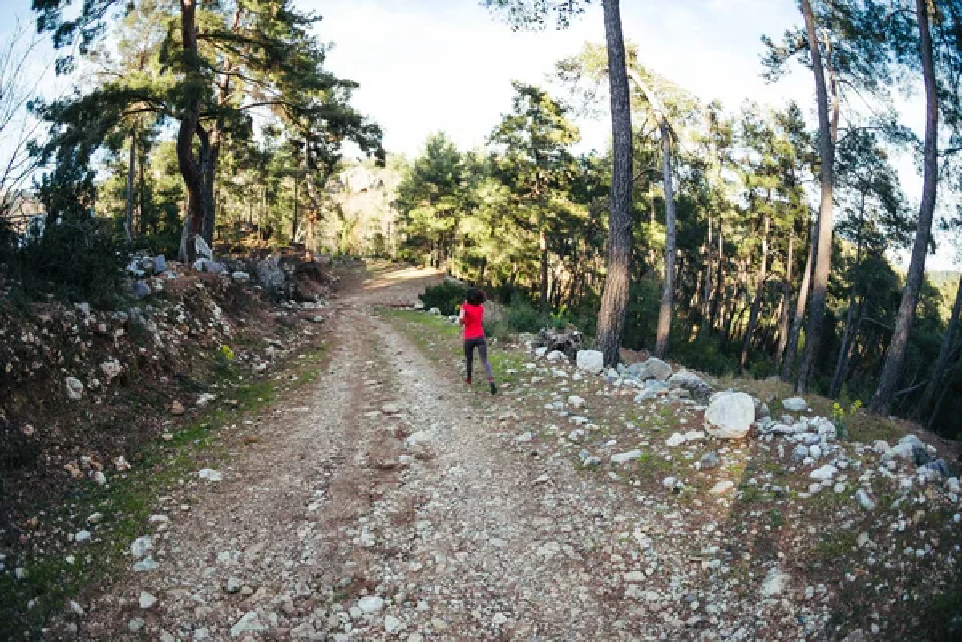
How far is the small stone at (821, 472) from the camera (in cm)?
464.1
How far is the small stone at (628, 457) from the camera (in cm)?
564.8
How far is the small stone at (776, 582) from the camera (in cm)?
366.8
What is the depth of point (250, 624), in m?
3.410
